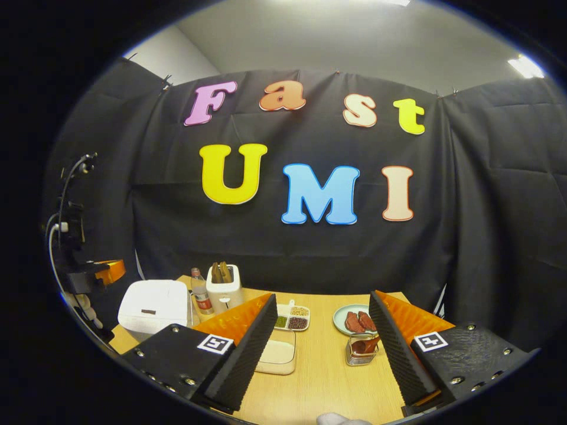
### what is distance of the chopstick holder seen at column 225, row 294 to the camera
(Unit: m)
0.558

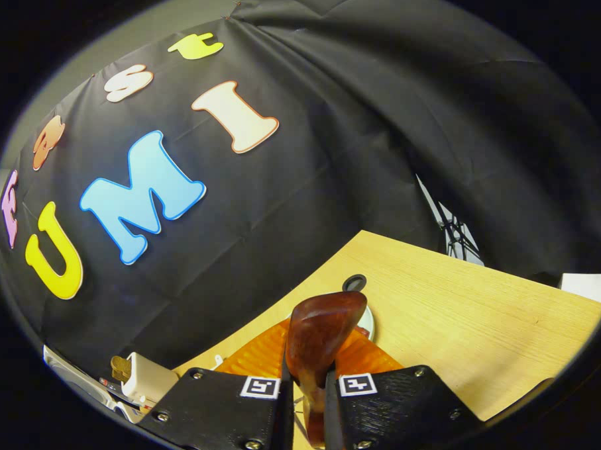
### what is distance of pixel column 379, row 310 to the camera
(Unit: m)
0.317

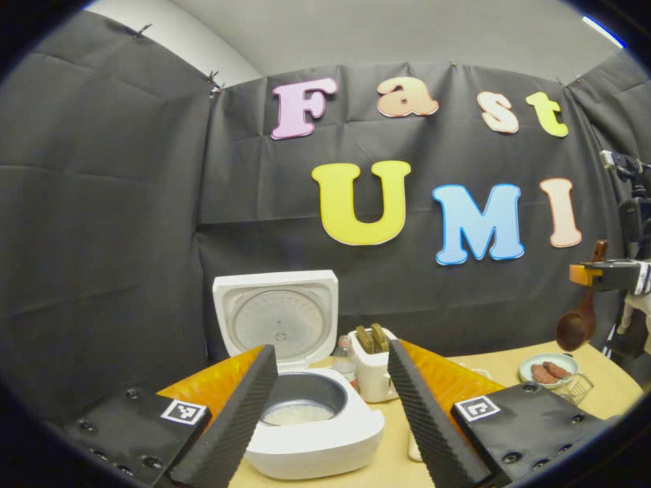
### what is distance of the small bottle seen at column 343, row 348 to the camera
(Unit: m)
0.628

